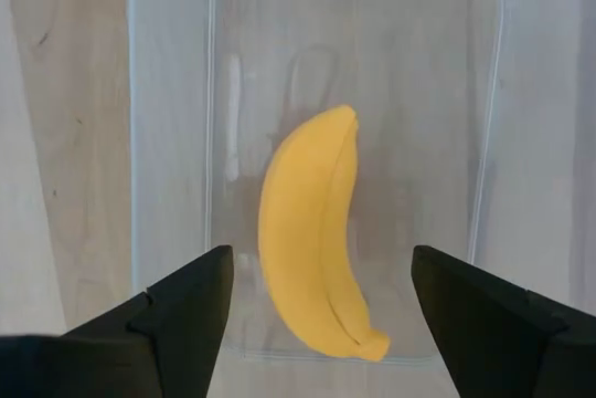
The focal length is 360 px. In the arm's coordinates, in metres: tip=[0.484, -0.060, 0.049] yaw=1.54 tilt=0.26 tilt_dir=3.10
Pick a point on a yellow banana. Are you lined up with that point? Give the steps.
Yellow banana: pixel (317, 260)
Going straight down, the gripper lands at: (324, 259)
Error right in the picture ≈ -0.003 m
Error up in the picture ≈ 0.000 m
Picture right, in the arm's axes = (cos(yaw), sin(yaw)) = (cos(1.54), sin(1.54)) = (0.031, 1.000)
Picture up, in the arm's axes = (-sin(yaw), cos(yaw)) = (-1.000, 0.031)
Move = error right * picture right + error up * picture up = -0.003 * (0.031, 1.000) + 0.000 * (-1.000, 0.031) = (0.000, -0.003) m
Goal = tip + move = (0.484, -0.060) + (0.000, -0.003) = (0.484, -0.063) m
Length of the move = sqrt(0.000^2 + (-0.003)^2) = 0.003 m
Lined up (within 0.02 m)? 0.003 < 0.02, so yes
